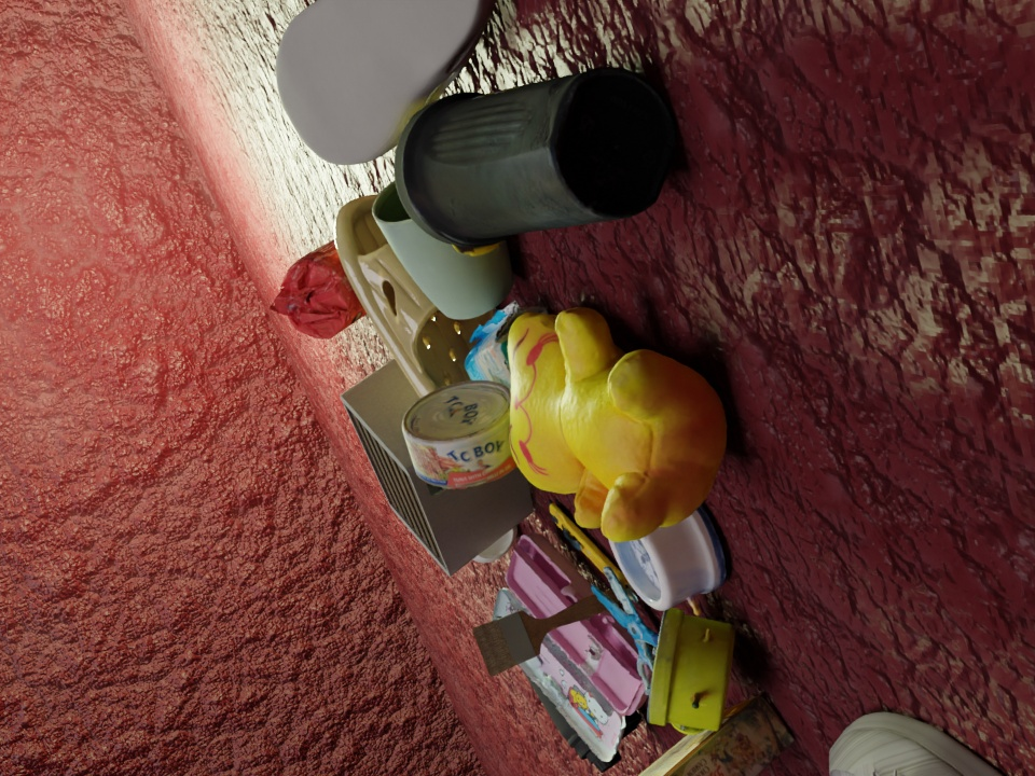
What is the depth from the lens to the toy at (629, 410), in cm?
62.0
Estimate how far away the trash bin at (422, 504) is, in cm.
100.0
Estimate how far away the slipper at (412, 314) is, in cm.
84.7
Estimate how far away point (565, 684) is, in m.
1.03
